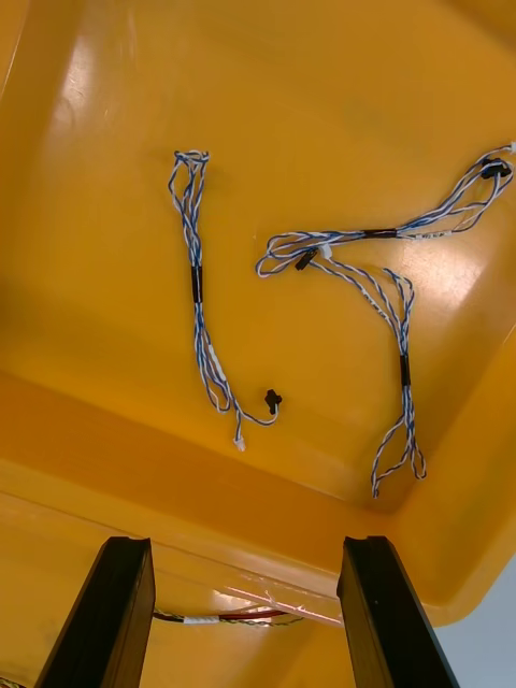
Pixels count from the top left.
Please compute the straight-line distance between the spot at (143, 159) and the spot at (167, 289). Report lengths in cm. 6.6 cm
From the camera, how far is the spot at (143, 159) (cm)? 21.0 cm
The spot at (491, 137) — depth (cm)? 22.1 cm
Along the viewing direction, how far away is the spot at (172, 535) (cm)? 19.5 cm
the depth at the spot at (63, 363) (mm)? 234 mm
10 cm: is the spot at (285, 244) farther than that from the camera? yep
